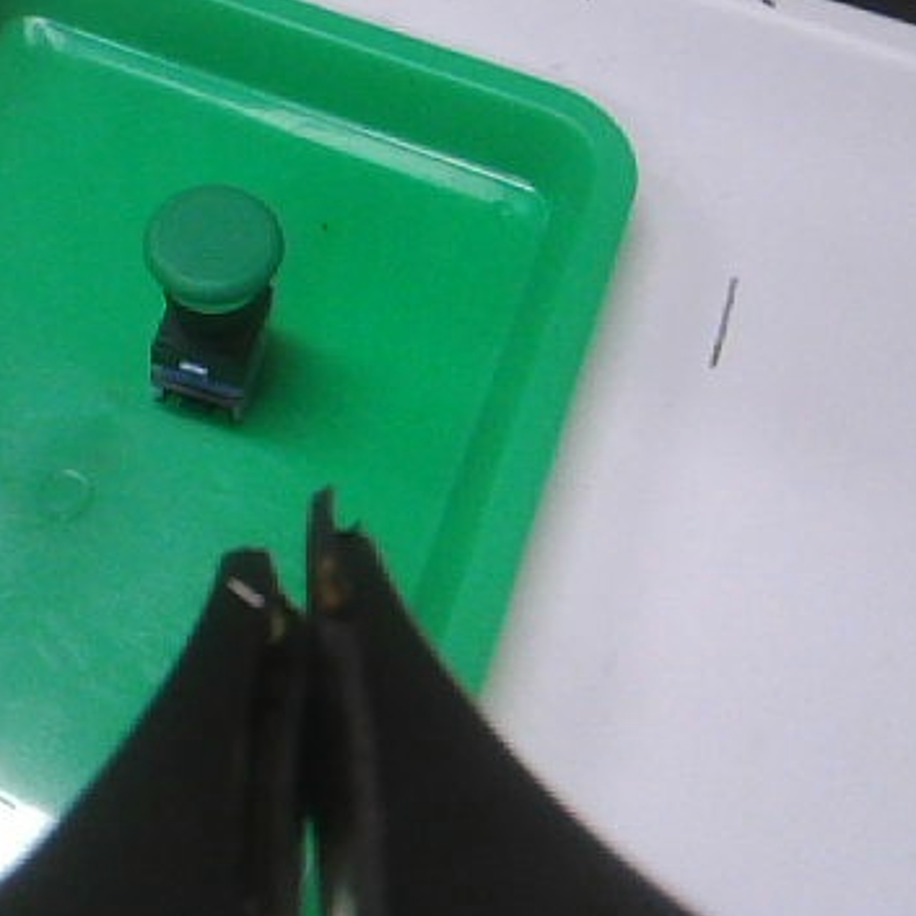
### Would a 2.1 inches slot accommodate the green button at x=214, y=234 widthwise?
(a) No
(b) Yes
b

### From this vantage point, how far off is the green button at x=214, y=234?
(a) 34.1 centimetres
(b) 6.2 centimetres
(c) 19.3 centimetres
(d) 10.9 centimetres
a

